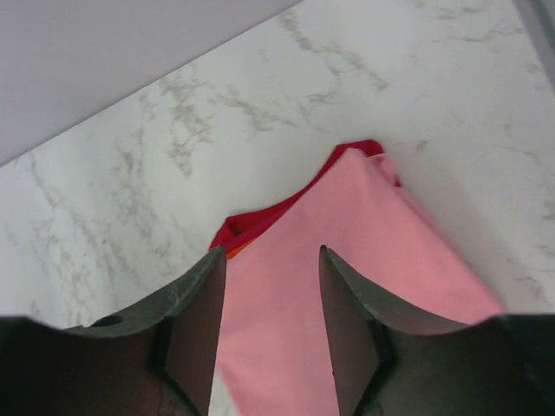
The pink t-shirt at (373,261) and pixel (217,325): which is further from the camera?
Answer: The pink t-shirt at (373,261)
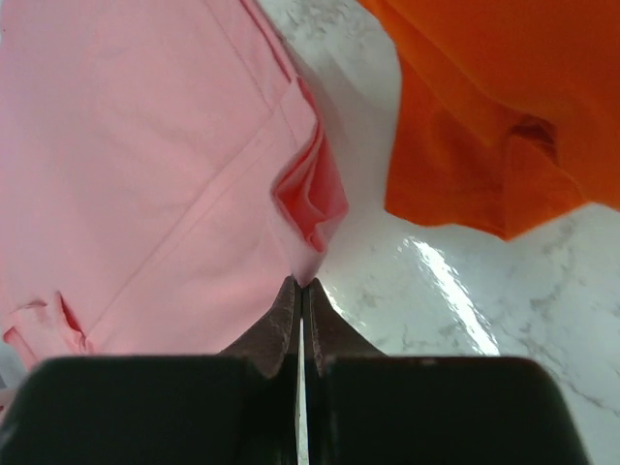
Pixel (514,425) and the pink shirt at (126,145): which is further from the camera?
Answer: The pink shirt at (126,145)
